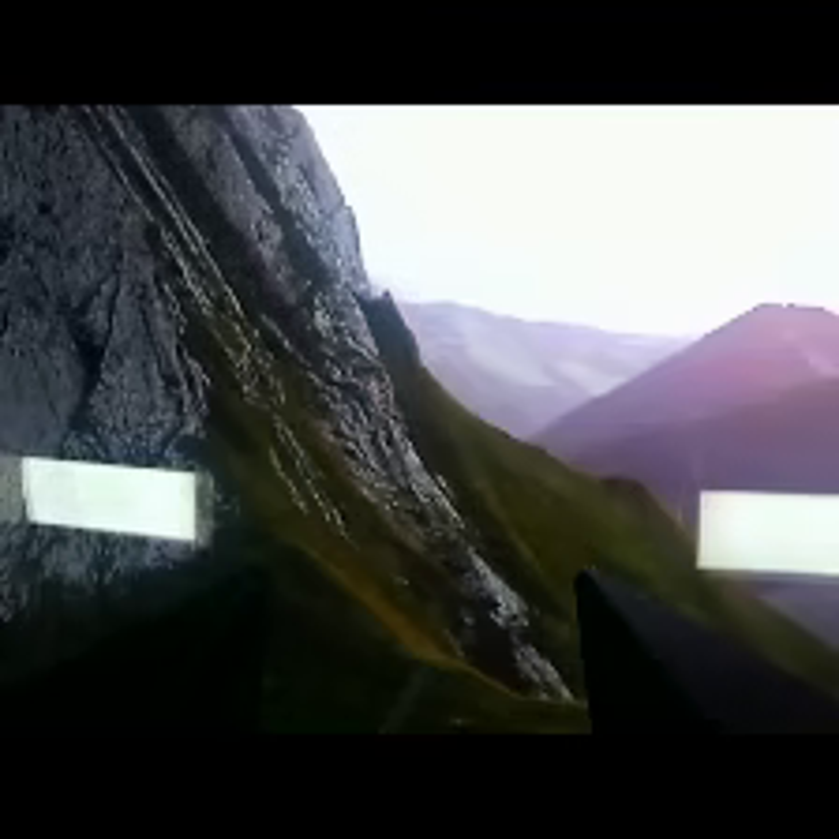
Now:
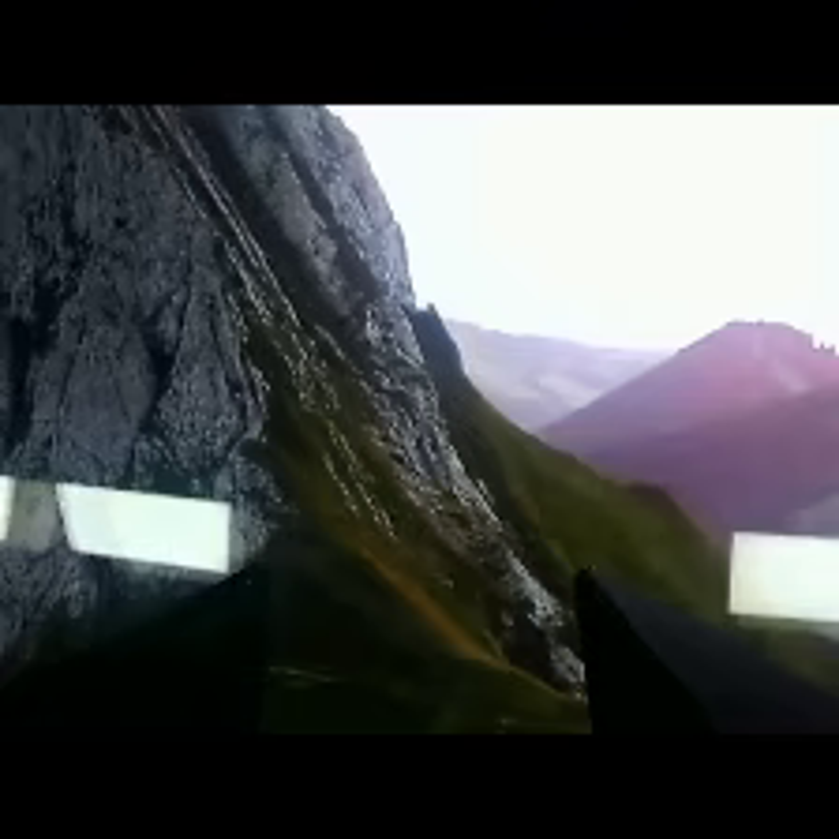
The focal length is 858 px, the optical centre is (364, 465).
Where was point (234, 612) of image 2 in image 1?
on the gripper
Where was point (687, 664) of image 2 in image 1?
on the gripper
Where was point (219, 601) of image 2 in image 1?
on the gripper
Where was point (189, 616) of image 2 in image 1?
on the gripper
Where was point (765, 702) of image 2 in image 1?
on the gripper
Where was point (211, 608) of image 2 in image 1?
on the gripper
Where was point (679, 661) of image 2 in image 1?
on the gripper
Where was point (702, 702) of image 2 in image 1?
on the gripper
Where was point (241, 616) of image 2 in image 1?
on the gripper
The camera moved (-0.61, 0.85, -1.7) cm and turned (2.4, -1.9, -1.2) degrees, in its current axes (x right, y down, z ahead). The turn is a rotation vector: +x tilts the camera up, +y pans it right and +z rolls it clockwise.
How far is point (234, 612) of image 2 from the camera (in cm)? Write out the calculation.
Match in image 1: it moves with the camera, so can't triangulate
Depth by eye ≈ 14.2 cm
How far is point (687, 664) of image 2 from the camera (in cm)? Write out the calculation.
Match in image 1: it moves with the camera, so can't triangulate
Depth by eye ≈ 11.8 cm
